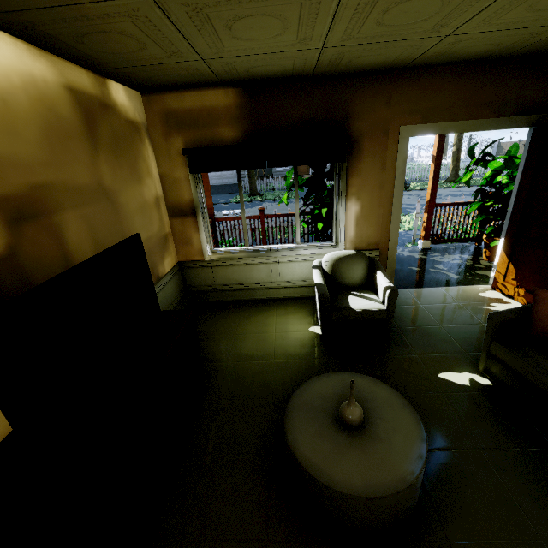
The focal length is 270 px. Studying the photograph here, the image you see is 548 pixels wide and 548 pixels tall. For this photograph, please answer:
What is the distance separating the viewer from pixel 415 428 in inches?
68.5

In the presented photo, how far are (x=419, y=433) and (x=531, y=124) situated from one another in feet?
12.4

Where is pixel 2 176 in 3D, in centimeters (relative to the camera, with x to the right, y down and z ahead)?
(-156, -56, 157)

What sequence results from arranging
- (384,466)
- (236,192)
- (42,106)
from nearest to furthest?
(384,466)
(42,106)
(236,192)

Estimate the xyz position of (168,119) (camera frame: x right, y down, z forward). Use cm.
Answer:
(-127, -186, 330)

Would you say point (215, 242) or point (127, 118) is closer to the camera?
point (127, 118)

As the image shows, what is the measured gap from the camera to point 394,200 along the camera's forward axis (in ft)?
11.8

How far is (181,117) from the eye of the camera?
3.29 m

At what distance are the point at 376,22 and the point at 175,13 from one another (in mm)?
1327

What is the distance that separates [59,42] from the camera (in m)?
1.81

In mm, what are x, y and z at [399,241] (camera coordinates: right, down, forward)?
(3629, -954, 7926)

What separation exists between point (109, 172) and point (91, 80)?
2.48ft

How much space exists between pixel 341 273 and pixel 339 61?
7.03 feet

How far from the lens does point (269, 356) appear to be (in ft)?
9.87

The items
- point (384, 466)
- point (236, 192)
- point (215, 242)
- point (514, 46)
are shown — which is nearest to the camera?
point (384, 466)

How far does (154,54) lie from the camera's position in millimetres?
2121

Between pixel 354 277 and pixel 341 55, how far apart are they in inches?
86.6

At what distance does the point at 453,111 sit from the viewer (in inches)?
126

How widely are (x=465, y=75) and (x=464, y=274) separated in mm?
2849

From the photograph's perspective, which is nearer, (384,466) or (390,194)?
(384,466)

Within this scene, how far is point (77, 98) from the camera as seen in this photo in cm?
219

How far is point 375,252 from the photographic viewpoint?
152 inches

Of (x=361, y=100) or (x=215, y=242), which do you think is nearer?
(x=361, y=100)
